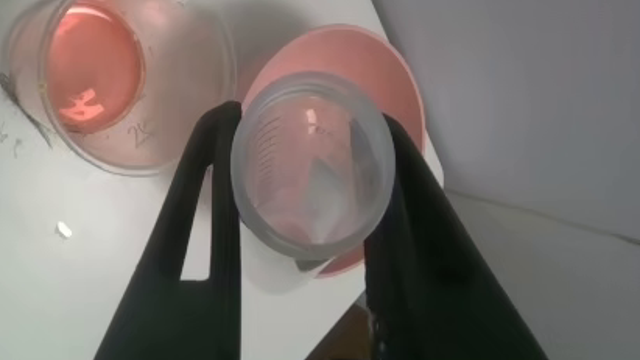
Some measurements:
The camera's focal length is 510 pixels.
1. Do you think the point at x=625, y=211 or the point at x=458, y=145 is closer to the camera? Return JSON.
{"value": "point at x=625, y=211"}
2. Could you estimate how much farther the point at x=168, y=80 is from the camera than the point at x=50, y=50? Measure in metres. Return JSON.
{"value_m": 0.049}
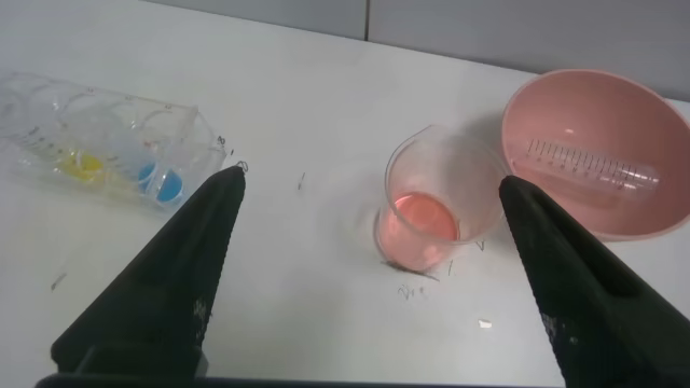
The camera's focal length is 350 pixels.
3. Do you think the point at x=81, y=223 or the point at x=148, y=65 is closer to the camera? Return JSON.
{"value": "point at x=81, y=223"}
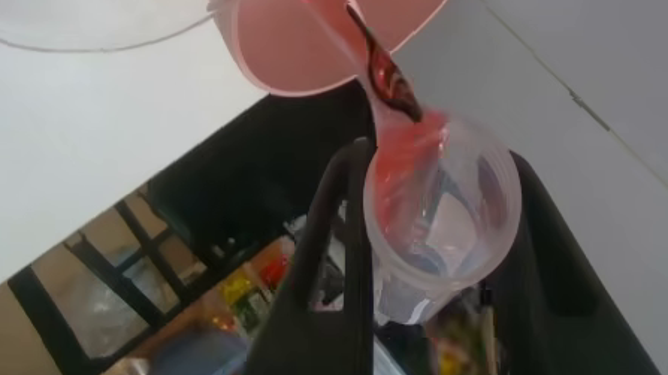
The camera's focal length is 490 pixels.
4. Do you think the point at x=120, y=236 or the point at x=602, y=254 is closer to the camera? Return JSON.
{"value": "point at x=602, y=254"}
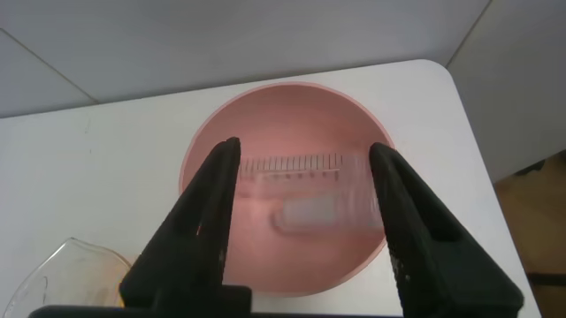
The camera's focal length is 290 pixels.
5. Do you think the pink bowl at x=283, y=105 or the point at x=110, y=101 is closer to the camera? Return JSON.
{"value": "pink bowl at x=283, y=105"}
